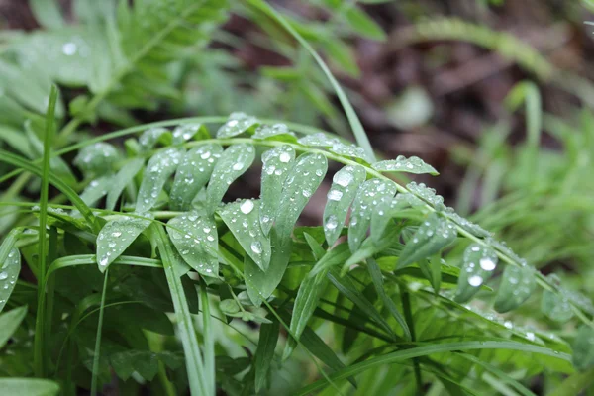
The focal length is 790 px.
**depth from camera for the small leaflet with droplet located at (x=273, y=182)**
8 inches

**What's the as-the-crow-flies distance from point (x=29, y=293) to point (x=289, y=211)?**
3 inches

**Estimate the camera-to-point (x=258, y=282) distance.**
8 inches

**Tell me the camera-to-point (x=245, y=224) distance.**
8 inches

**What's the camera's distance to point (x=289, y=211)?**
8 inches

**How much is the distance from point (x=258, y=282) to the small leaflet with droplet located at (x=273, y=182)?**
1 inch

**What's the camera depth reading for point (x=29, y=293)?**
8 inches

